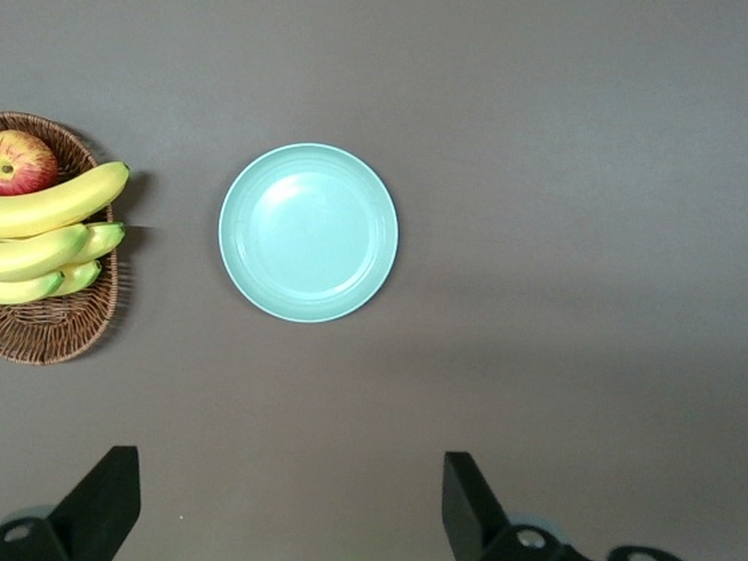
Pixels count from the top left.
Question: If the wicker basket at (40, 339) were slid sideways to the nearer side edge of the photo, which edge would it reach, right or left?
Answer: left

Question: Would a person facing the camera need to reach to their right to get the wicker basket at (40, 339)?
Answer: yes

